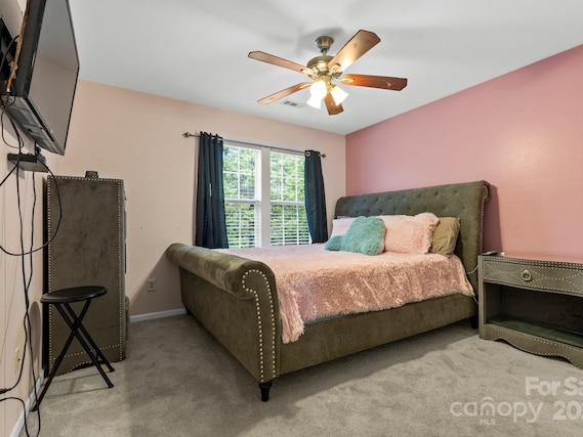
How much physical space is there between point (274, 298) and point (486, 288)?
2038 mm

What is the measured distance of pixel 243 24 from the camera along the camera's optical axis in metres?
2.11

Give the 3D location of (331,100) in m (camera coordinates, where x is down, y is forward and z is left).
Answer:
(-0.97, 2.46, -0.33)

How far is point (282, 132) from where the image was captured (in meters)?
4.06

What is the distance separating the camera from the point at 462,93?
3.09 meters

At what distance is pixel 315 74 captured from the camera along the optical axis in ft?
7.33

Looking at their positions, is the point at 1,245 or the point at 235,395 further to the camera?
the point at 235,395

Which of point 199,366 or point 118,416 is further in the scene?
point 199,366

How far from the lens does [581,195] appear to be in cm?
226

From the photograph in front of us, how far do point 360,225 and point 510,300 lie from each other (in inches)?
61.0

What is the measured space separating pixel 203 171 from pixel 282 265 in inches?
71.2

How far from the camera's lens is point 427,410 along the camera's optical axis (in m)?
1.56

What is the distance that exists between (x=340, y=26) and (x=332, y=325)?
207 cm

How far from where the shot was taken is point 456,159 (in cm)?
316

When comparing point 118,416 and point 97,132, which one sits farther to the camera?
point 97,132

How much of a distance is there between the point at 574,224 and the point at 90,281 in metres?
3.69

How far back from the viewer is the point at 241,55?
250 cm

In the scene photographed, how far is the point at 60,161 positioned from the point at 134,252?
105 cm

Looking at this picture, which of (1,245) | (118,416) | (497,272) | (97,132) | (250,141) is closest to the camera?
(1,245)

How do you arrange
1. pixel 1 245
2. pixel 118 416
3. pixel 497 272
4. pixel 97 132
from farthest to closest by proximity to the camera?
pixel 97 132 > pixel 497 272 > pixel 118 416 > pixel 1 245

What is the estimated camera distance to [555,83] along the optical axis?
7.90 ft

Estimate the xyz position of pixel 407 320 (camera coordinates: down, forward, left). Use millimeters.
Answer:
(800, 2310, -908)

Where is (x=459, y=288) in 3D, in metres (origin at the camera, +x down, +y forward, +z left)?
(0.63, 2.65, -1.52)
